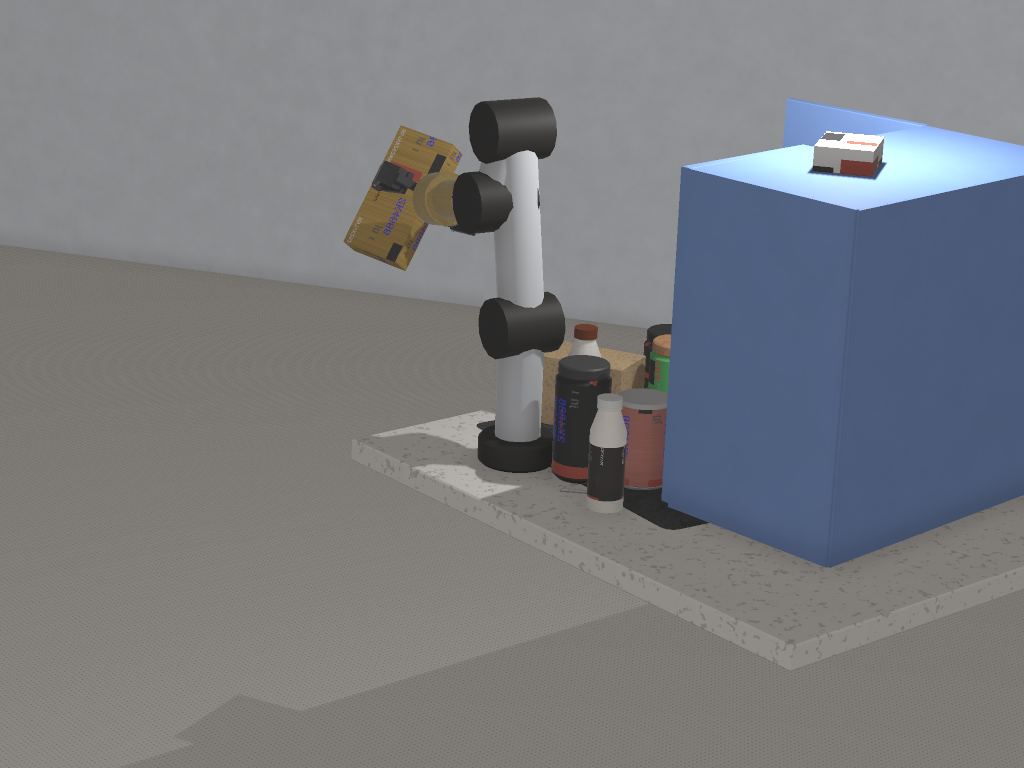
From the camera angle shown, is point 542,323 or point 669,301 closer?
point 542,323

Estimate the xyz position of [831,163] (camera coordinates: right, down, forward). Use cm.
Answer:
(36.8, -25.4, 264.4)

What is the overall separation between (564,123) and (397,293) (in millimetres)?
653

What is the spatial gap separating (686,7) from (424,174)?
2557mm

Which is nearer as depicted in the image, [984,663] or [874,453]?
[874,453]

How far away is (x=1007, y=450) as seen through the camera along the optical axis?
9.185ft

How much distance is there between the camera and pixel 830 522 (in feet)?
8.481

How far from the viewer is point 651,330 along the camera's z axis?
3.106 metres

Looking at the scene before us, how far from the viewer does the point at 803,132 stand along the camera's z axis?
3.072 meters

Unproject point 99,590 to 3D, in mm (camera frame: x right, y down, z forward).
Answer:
(-729, 365, 4060)

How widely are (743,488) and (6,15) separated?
12.937 feet

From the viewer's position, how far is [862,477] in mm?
2601

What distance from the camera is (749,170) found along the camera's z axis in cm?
264.5

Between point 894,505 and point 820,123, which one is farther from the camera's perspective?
point 820,123

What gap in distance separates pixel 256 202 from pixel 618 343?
1.076 m

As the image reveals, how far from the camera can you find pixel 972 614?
4099mm

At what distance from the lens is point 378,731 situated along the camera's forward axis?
3.575m

